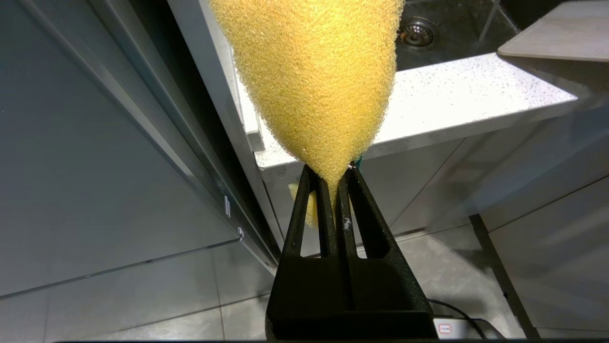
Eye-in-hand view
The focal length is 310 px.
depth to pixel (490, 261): 112.6 cm
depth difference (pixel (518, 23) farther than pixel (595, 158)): 9.7 cm
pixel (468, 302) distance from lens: 109.8 cm
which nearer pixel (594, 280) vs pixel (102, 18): pixel (102, 18)
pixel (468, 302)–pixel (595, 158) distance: 67.3 cm
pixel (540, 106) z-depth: 39.7 cm
